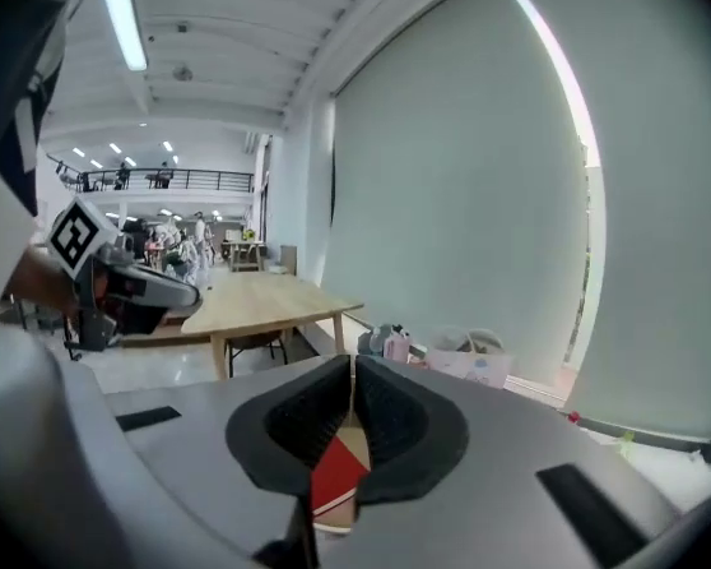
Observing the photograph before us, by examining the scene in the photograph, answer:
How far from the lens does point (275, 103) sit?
5.746ft

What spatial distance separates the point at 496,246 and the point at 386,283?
0.634m

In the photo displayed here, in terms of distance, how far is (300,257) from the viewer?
1.799 meters

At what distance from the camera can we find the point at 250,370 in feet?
4.710

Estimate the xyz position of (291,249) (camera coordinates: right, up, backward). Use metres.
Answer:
(-0.696, 0.372, -2.003)

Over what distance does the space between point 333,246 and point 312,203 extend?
0.422m

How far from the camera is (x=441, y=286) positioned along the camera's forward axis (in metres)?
0.849

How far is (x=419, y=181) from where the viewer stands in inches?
33.56

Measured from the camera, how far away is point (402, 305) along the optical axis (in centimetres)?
106.6

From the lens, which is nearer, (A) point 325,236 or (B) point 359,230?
(B) point 359,230

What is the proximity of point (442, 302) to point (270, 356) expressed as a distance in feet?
5.055

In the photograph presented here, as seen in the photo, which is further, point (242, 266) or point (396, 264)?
point (242, 266)

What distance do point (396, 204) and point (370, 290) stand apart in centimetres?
56.6

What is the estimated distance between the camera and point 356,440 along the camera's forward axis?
74.5cm

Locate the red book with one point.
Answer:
(335, 477)

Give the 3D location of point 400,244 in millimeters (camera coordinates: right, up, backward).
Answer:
(246, 215, -1016)

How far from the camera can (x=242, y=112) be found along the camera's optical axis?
171.4 centimetres

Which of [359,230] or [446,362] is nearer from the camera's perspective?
[446,362]
